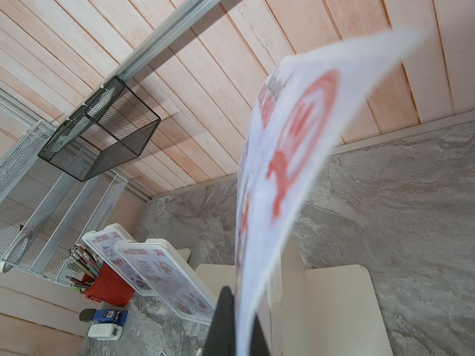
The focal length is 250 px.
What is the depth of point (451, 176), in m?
0.373
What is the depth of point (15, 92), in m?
0.761
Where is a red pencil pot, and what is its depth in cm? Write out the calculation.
Location: (111, 289)
Edge pixels: (95, 280), (128, 302)
Span in pixels = √((128 − 95)² + (302 − 280)²) = 40 px
Actual span ≈ 10.8 cm
Distance from the camera = focal length × actual span ÷ span in pixels = 250 × 10.8 ÷ 40 = 67.5 cm
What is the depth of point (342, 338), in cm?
34.6
